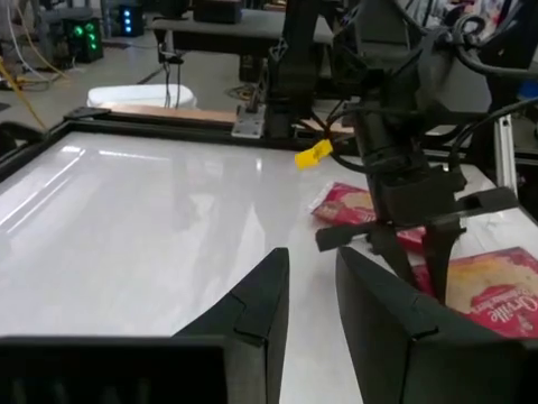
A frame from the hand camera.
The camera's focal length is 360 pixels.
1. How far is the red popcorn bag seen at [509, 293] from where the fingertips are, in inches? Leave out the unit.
13
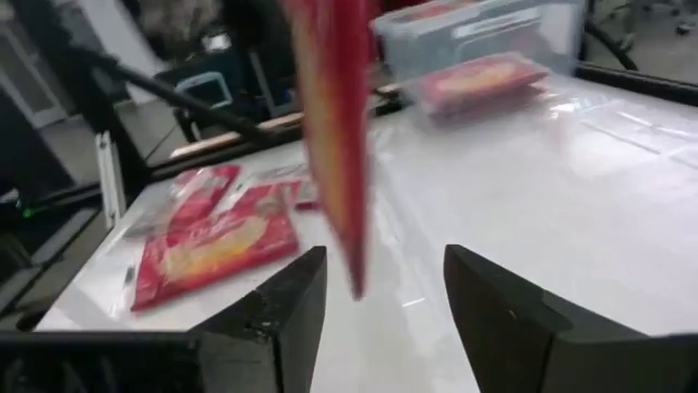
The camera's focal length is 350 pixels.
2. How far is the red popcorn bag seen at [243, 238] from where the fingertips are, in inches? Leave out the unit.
10
